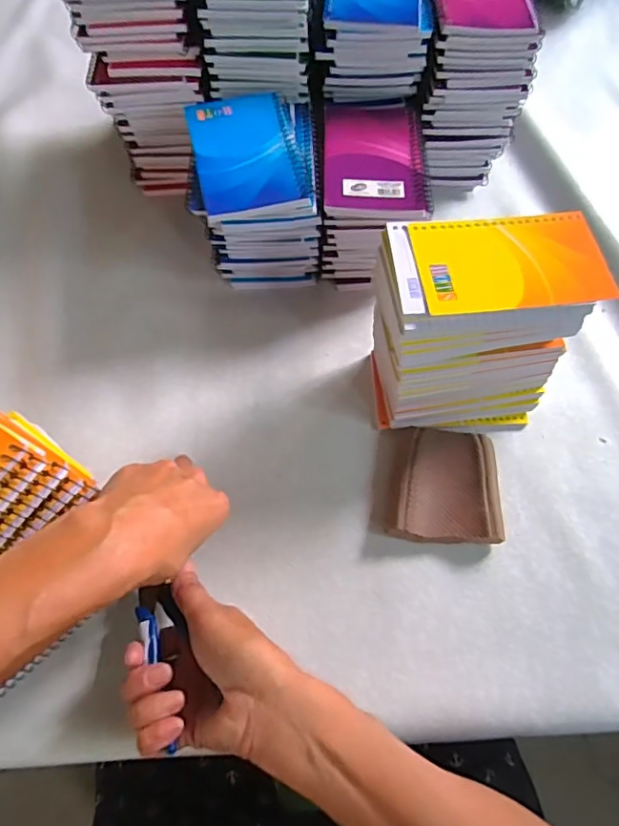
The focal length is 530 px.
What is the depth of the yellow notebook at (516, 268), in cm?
36.4
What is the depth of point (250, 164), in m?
0.432
